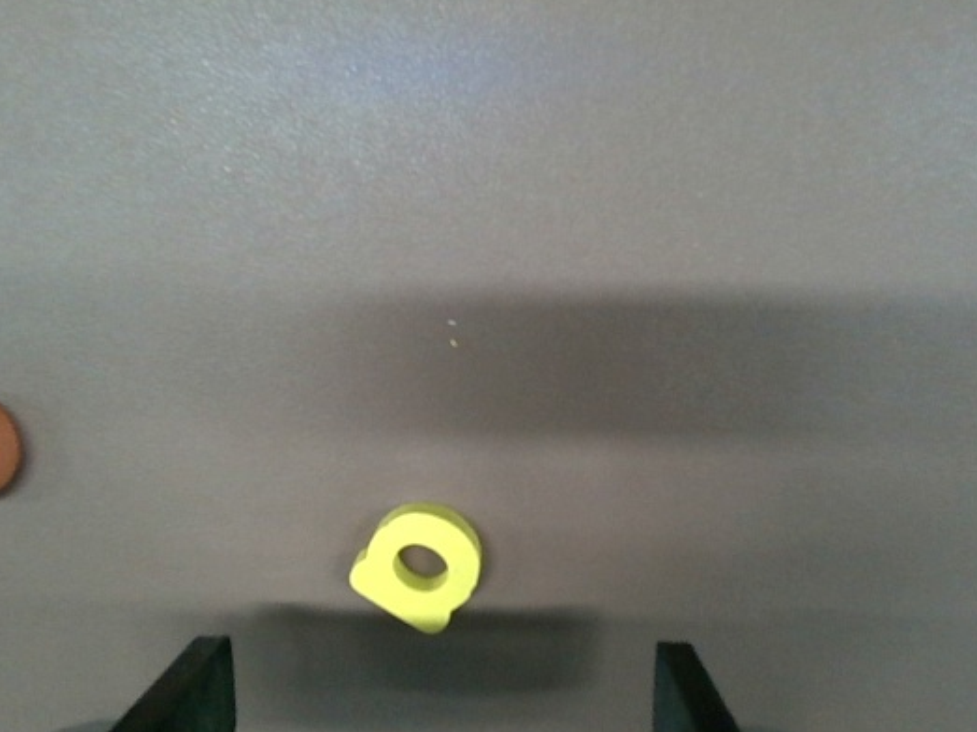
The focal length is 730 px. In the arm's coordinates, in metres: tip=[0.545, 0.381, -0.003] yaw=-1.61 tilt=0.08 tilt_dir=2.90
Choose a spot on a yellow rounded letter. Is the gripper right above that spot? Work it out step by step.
Yellow rounded letter: at (387, 579)
Going straight down, the gripper lands at: (451, 651)
Offset right in the image ~ -0.012 m
Offset up in the image ~ 0.023 m
Image right, in the arm's axes = (cos(yaw), sin(yaw)) = (cos(-1.61), sin(-1.61)) = (-0.039, -0.999)
Image up, in the arm's axes = (-sin(yaw), cos(yaw)) = (0.999, -0.039)
Move = offset right * image right + offset up * image up = -0.012 * (-0.039, -0.999) + 0.023 * (0.999, -0.039) = (0.023, 0.011) m
Goal = tip + move = (0.545, 0.381) + (0.023, 0.011) = (0.568, 0.392) m
Distance to move = sqrt(0.023**2 + 0.011**2) = 0.025 m
Lined up (within 0.02 m)? 0.025 >= 0.02, so no
